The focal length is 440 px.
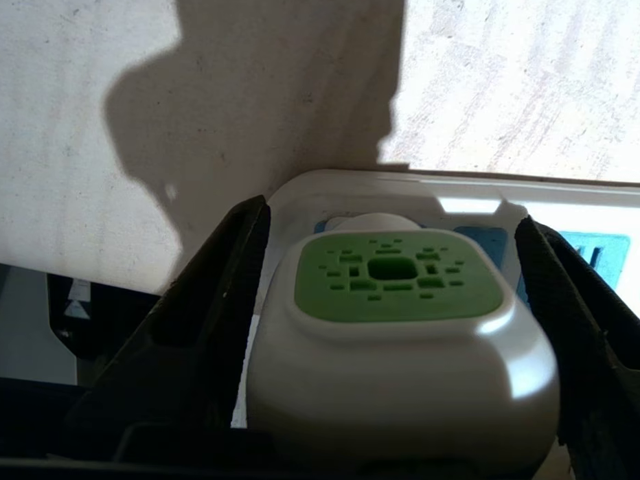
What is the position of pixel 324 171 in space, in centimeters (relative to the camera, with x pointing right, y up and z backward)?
(0.2, 2.4, -15.6)

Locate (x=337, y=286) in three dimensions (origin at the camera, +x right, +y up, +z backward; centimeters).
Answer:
(0.3, -0.9, -8.6)

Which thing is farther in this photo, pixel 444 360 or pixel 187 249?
pixel 187 249

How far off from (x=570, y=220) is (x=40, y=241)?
19.2cm

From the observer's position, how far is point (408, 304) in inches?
3.15

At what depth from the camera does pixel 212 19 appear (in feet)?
0.465

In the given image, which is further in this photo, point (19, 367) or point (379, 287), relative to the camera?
point (19, 367)

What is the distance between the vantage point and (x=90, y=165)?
0.537 feet

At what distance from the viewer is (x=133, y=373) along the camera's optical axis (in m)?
0.074

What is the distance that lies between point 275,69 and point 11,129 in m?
0.091

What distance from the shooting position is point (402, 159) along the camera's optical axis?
0.520 feet

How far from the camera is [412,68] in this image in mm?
146

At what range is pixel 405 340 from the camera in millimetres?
73

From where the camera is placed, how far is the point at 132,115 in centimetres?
15.5

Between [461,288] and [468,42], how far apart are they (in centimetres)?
9.6

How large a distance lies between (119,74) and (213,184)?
45 millimetres

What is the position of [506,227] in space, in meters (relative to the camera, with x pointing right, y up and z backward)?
(0.062, 0.004, -0.144)

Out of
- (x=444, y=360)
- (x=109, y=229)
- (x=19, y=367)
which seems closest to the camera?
(x=444, y=360)

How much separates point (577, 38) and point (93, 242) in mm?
186

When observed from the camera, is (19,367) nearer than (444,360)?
No

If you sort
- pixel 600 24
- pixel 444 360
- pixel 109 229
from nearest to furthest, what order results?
pixel 444 360 < pixel 600 24 < pixel 109 229

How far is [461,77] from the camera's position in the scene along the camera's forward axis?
14.6cm

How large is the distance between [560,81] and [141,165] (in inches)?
5.79
